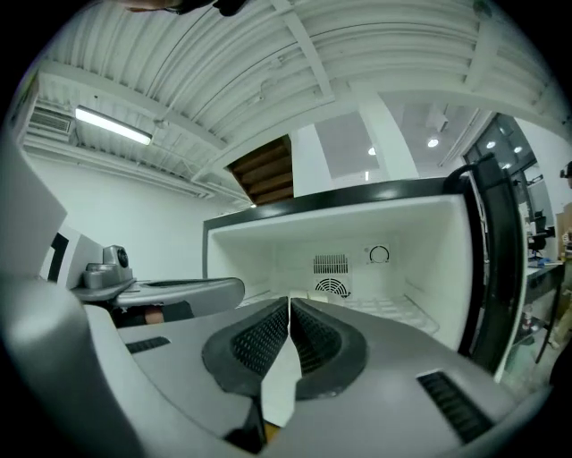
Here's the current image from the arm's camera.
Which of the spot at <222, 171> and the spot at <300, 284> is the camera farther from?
spot at <222, 171>
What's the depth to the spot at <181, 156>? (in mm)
2025
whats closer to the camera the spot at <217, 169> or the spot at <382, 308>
spot at <382, 308>
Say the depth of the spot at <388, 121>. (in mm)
798
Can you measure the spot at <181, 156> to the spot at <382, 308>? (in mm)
3307
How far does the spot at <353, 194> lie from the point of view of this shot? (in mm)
138
